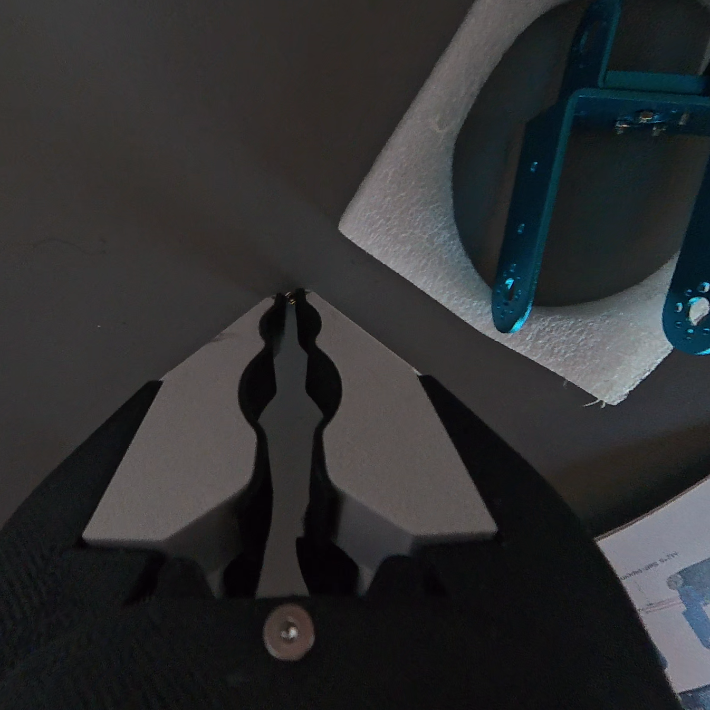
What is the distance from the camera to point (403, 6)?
12.2cm

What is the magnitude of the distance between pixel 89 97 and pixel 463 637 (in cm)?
16.3

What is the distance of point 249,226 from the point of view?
140 millimetres

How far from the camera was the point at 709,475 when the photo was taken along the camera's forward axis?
198 millimetres

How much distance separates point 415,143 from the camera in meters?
0.13

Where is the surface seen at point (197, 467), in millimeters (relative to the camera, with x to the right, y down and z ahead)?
(-29, 20, 73)

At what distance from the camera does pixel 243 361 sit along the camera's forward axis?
99mm

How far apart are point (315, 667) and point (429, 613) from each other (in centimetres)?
1.5

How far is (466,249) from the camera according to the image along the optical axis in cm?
15.2

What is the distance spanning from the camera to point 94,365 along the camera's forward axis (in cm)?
15.3

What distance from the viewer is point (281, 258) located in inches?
5.74

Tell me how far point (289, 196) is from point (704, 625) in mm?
250

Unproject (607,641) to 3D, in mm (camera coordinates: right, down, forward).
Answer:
(30, 35, 59)

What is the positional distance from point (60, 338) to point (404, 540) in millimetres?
148

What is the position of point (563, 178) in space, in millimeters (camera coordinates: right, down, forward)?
(65, -58, 147)

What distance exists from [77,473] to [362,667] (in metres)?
0.06

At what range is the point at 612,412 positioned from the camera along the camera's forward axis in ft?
0.60
